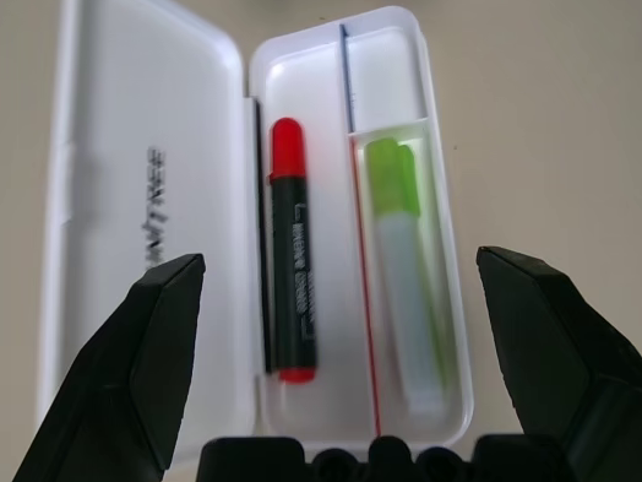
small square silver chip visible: False.
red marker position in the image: (289, 261)
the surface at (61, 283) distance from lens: 6.0 in.
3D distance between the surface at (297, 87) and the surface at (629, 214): 6.1 in.
